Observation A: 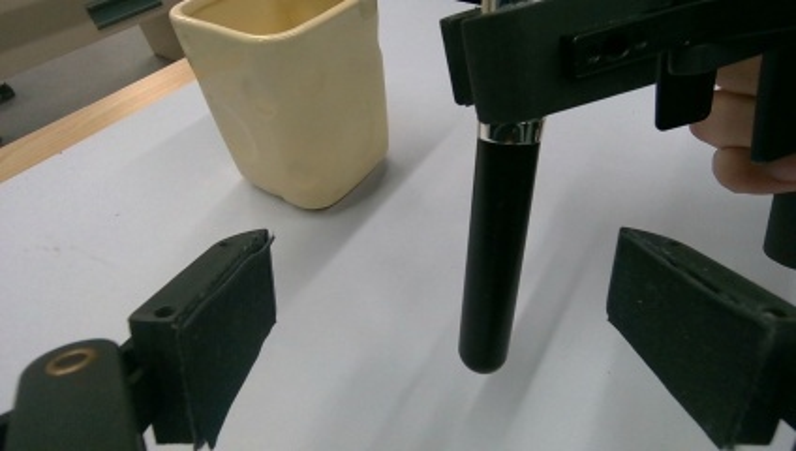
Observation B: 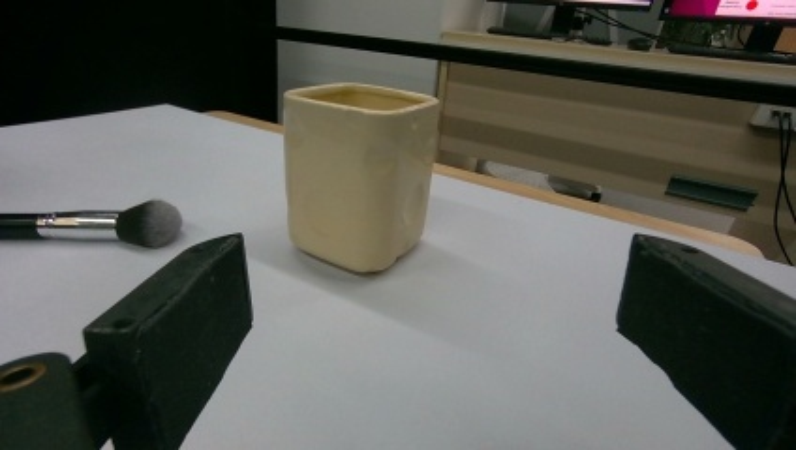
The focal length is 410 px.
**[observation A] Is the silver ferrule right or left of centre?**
Right

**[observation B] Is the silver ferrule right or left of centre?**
Left

